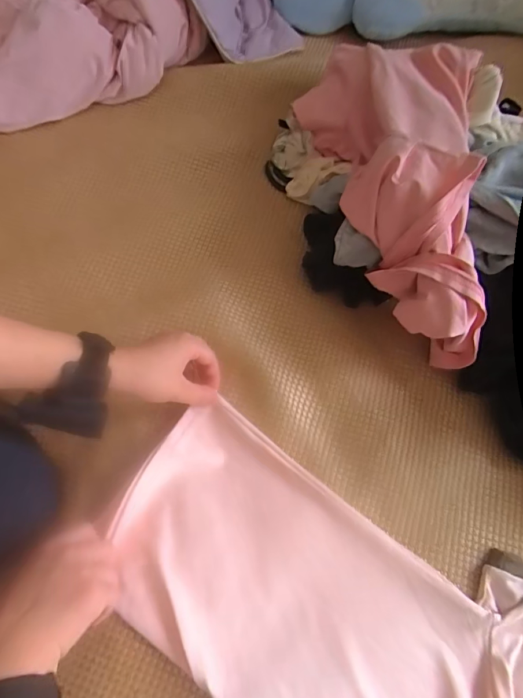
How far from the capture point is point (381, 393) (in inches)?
17.96

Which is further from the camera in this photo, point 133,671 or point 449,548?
point 449,548

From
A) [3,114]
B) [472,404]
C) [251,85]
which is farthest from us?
[251,85]

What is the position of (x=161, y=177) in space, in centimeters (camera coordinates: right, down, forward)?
(-13.8, -23.4, 57.0)

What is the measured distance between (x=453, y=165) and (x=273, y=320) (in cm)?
23.5

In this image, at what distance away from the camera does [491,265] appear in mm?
459

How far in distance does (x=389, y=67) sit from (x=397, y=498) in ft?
1.553

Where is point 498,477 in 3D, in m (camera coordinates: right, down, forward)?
(0.246, 0.133, 0.431)

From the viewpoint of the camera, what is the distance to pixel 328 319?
1.617 ft

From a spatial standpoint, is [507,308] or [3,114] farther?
[3,114]

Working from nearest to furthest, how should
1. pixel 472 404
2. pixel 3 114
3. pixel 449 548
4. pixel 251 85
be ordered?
pixel 449 548 < pixel 472 404 < pixel 3 114 < pixel 251 85

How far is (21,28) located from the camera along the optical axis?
0.529 metres

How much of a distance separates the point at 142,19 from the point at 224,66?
0.127 m

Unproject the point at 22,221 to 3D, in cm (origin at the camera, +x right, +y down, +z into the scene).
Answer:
(-30.9, -16.4, 53.8)

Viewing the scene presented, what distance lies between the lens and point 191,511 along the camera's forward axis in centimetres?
39.9

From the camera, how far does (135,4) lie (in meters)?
0.583

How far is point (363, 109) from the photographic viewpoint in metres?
0.496

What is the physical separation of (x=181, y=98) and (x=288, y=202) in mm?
246

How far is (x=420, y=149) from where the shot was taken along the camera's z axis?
1.311 ft

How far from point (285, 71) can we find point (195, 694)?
78.9 cm

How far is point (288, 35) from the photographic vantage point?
2.287 ft

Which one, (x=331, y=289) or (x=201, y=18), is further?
(x=201, y=18)

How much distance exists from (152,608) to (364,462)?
0.238 m
